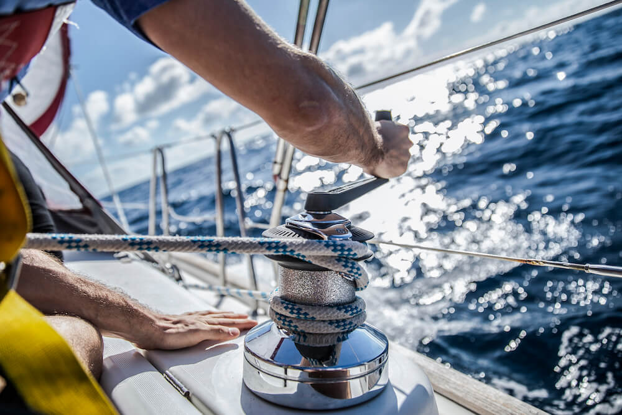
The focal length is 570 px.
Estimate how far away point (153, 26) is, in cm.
46.8
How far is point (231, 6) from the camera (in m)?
0.465
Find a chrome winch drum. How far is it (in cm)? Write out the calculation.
Position in the image: (316, 287)
Endpoints: (310, 409), (325, 192)
Apparent size = √((325 - 310)² + (409 - 192)²) = 218 px
Actual size ≈ 22.0 cm
Depth = focal length × actual size / apparent size = 570 × 22.0 / 218 = 57.5 cm
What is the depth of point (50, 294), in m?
0.696
